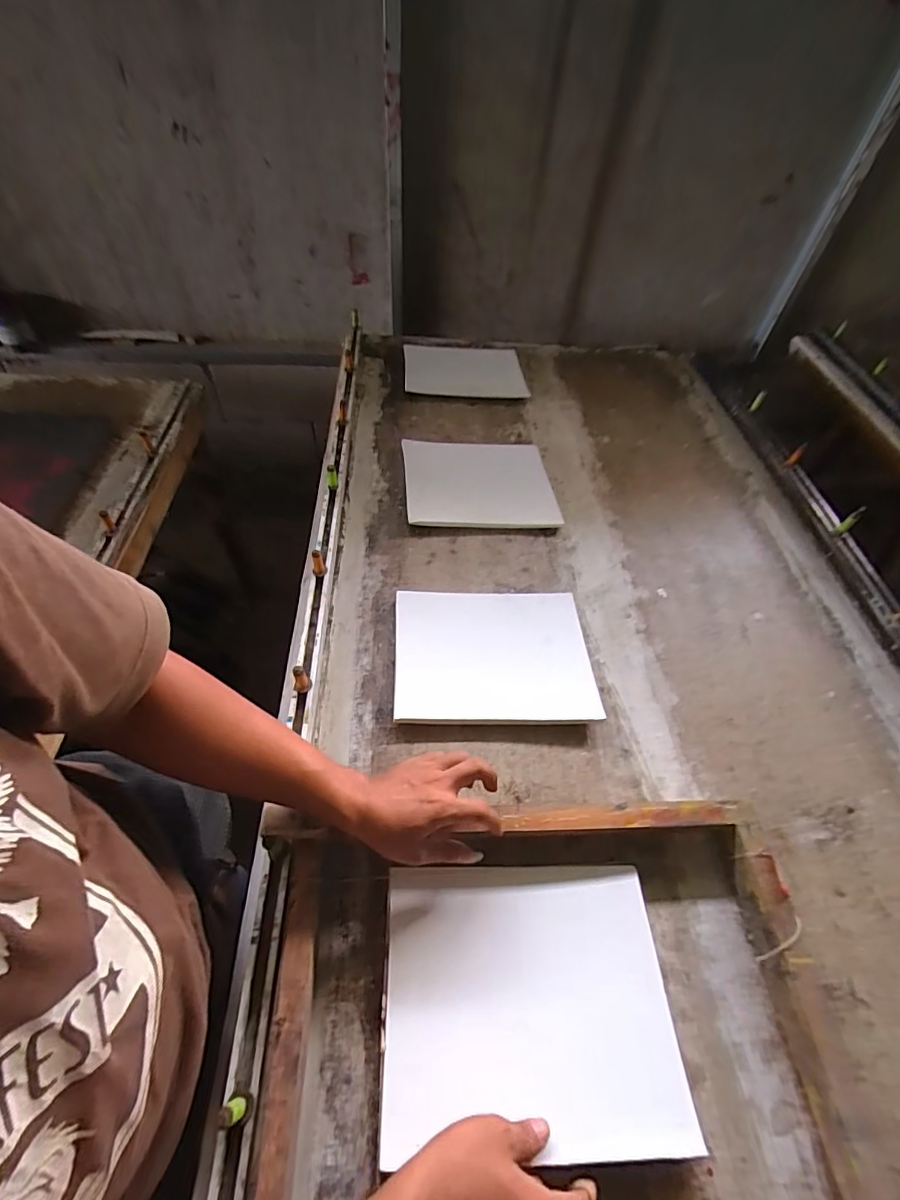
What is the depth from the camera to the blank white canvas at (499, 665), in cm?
70.4
